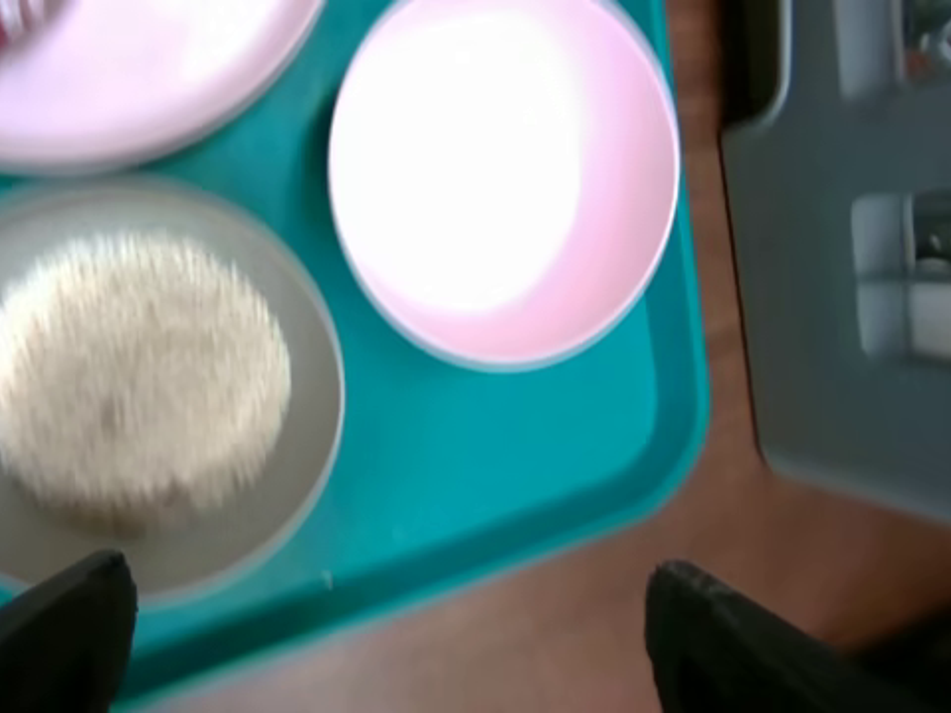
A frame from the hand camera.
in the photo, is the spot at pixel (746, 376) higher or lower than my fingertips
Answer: higher
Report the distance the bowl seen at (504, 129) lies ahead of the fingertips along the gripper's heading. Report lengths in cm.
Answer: 17 centimeters
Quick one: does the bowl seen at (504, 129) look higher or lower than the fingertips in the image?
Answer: higher
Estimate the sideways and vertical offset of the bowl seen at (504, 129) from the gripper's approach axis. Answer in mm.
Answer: right 40 millimeters / up 45 millimeters
